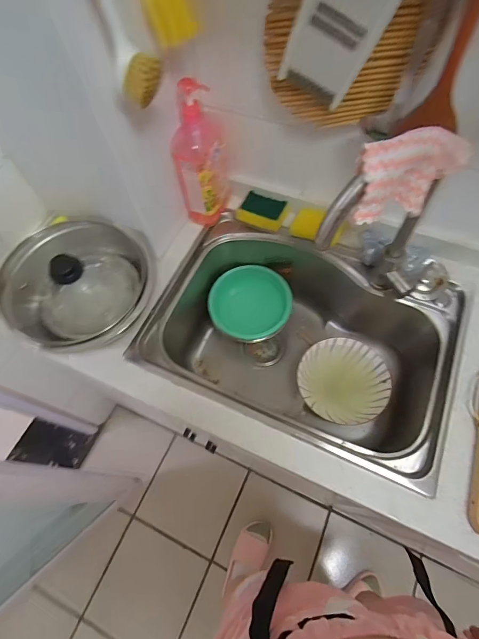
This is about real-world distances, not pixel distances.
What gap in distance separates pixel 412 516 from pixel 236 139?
2.529 ft

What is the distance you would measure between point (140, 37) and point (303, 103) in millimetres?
262

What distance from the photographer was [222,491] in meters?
1.24

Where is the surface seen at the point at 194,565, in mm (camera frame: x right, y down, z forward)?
(-148, 810, 1141)

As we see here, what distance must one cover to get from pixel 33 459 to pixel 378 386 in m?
1.23

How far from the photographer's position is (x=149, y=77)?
1.437 ft

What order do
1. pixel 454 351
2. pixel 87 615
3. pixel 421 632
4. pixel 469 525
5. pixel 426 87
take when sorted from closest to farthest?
1. pixel 421 632
2. pixel 426 87
3. pixel 469 525
4. pixel 454 351
5. pixel 87 615

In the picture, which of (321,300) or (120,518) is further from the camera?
(120,518)

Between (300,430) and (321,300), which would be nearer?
(300,430)

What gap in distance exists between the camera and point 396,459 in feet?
1.96

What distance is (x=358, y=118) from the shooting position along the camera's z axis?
0.55 metres

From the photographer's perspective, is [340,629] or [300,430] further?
[300,430]

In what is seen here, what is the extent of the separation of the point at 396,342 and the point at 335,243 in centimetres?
28.0

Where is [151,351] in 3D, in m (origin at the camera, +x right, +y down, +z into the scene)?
(-0.170, 0.063, 0.672)

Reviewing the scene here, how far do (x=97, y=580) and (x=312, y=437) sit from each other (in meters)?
1.04

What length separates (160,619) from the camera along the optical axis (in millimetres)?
1086

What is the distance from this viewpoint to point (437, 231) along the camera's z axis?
0.72m

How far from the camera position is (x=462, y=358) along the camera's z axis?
63.9 cm

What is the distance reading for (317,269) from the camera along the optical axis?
88.0cm

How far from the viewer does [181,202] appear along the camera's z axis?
2.475 feet

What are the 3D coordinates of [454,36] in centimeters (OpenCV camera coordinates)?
(25.2, -33.2, 40.7)

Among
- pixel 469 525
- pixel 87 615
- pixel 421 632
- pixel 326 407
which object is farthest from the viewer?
pixel 87 615

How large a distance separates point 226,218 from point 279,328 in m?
0.28
